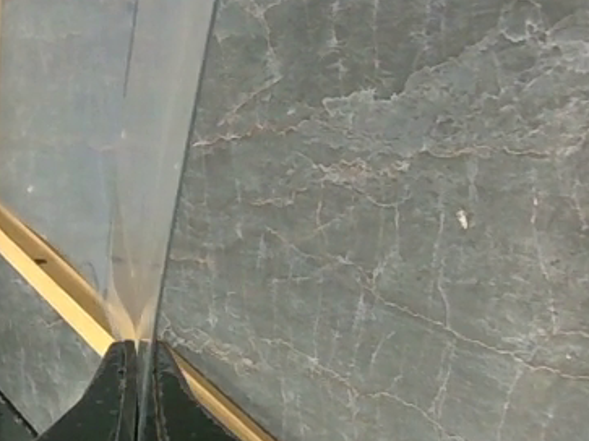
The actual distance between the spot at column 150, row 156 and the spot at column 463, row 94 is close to 14.5 cm.
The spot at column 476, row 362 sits 21.1 cm from the camera.
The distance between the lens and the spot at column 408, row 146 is 21.8 cm.
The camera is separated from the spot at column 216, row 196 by 27.9 cm.
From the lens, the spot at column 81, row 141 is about 34.3 cm away.
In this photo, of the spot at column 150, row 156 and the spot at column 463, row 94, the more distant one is the spot at column 150, row 156.
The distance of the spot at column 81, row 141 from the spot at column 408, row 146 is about 18.7 cm.
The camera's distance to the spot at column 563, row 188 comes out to 19.1 cm.
